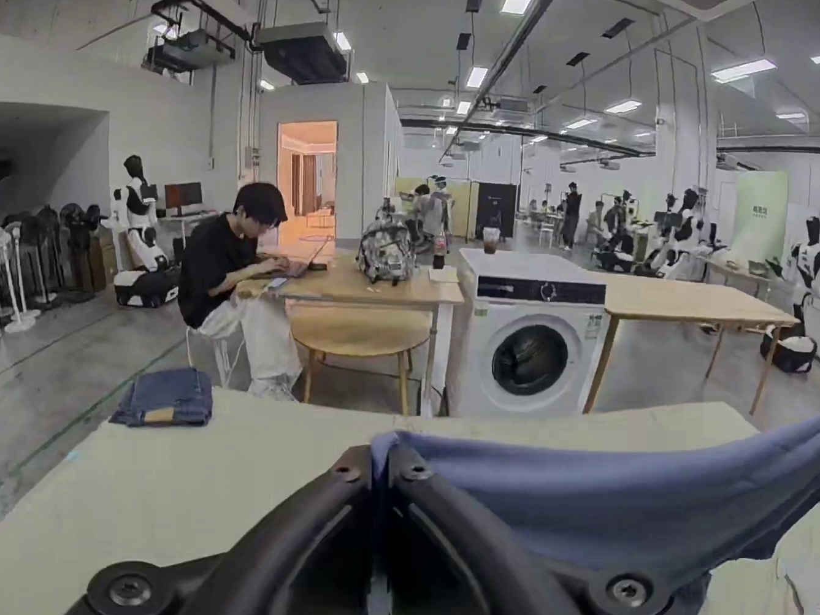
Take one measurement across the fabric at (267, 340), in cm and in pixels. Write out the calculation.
Real size ≈ 47.4 cm
Edge pixels: (224, 302), (300, 370)
Size in the image = √((300 − 224)² + (370 − 302)²) = 102 px
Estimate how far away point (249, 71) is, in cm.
512.3
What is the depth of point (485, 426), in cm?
85.0
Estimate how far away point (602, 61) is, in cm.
598.0
